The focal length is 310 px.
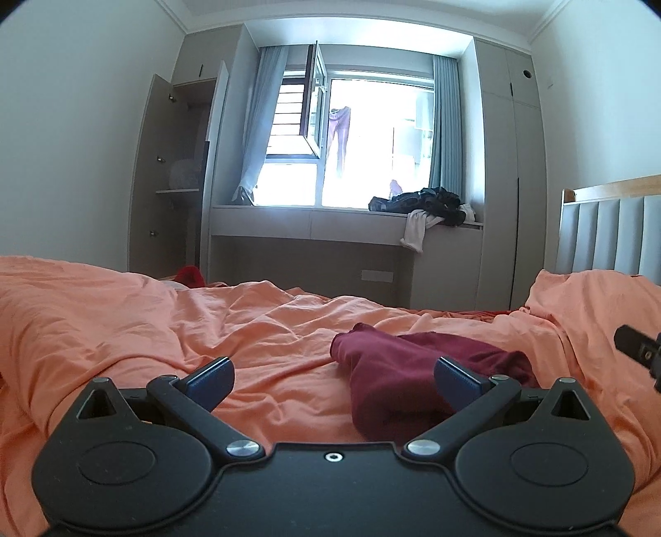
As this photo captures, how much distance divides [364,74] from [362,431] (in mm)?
2974

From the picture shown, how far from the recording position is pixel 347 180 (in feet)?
8.713

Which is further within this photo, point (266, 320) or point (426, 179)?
point (426, 179)

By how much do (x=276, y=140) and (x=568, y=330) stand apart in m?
2.671

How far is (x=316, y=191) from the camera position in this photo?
256.2cm

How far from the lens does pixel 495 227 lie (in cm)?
187.3

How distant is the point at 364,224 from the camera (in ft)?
6.357

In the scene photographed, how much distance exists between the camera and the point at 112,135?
1.398m

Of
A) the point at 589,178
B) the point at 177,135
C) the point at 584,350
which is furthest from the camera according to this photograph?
the point at 177,135

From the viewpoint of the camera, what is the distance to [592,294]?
0.631 meters

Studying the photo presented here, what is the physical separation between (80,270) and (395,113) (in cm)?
281.4

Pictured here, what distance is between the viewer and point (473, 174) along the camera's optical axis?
204.9 centimetres

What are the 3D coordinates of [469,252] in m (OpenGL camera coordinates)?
(0.877, 0.206, -1.901)

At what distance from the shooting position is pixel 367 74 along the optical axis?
93.05 inches

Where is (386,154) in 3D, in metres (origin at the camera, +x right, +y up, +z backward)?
(0.461, 1.181, -2.616)

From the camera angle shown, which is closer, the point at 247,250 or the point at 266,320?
the point at 266,320

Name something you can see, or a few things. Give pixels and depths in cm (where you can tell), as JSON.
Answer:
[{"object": "orange bed sheet", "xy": [124, 322], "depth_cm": 51.1}, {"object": "window bench", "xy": [331, 223]}, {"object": "padded headboard", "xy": [612, 236]}, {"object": "open cabinet", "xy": [178, 182], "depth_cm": 205.8}, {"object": "small dark red garment", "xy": [397, 372], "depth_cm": 26.8}]

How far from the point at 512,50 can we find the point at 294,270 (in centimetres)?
268.9
